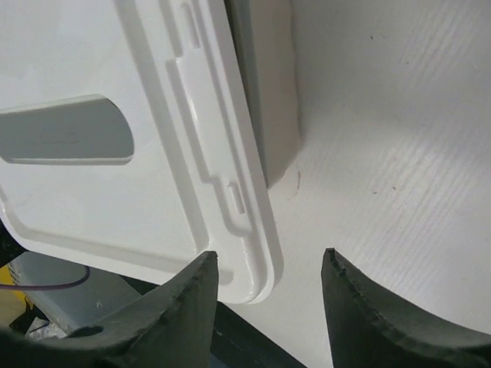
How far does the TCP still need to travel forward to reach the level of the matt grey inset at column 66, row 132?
9.9cm
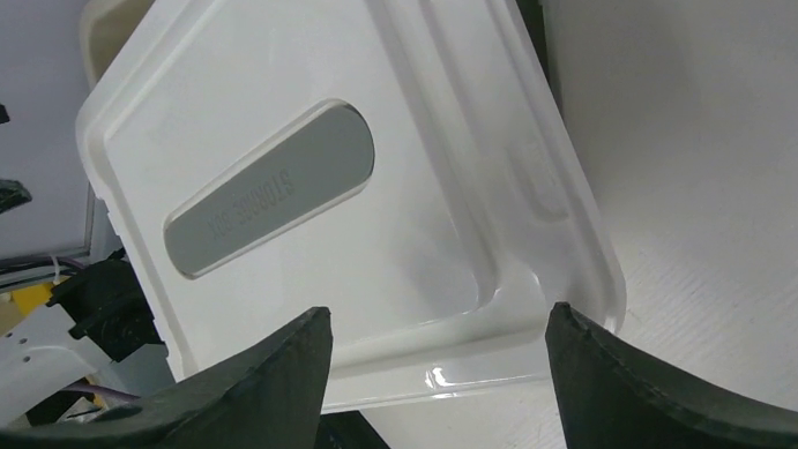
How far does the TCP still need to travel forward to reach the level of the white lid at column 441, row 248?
2.8cm
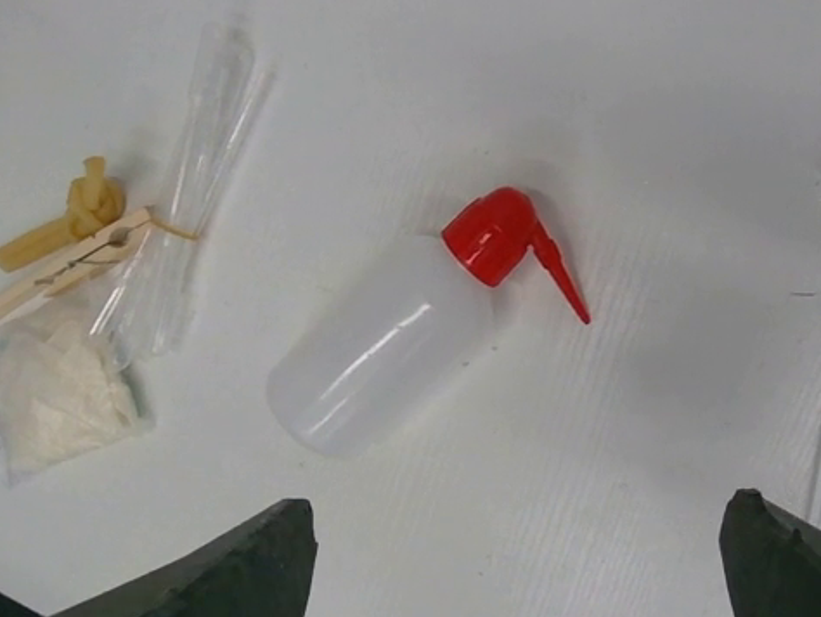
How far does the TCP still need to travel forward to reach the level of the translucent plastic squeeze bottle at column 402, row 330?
15.6cm
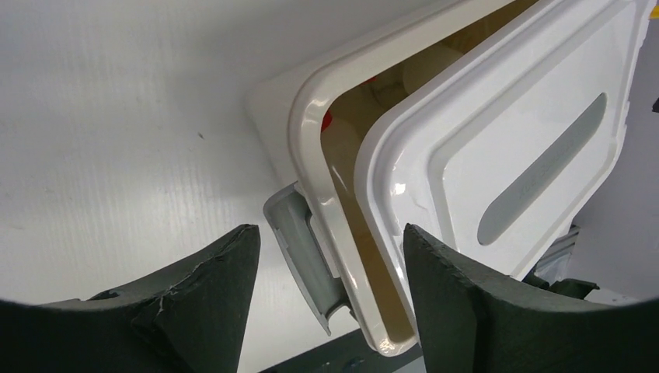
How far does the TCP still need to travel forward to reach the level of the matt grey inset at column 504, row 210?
5.5cm
